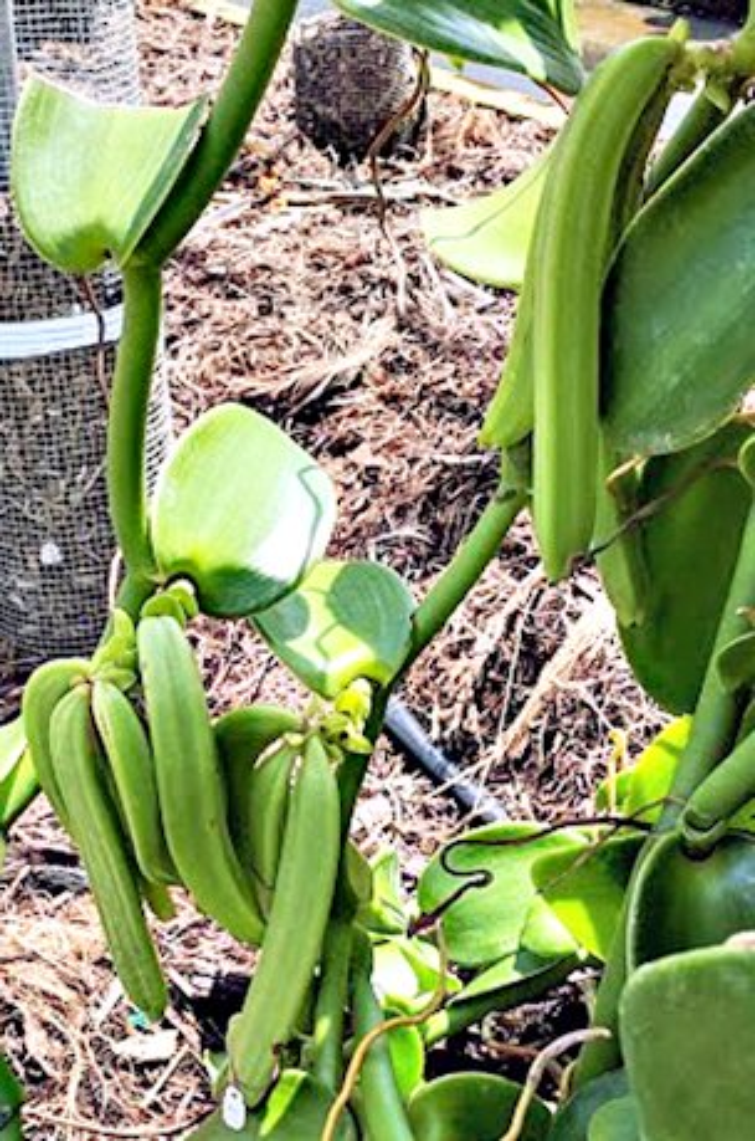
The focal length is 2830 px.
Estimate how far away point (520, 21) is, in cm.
87.2
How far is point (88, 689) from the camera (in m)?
0.935
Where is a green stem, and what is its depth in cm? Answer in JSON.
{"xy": [132, 418], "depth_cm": 95.5}
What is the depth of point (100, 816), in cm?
94.3
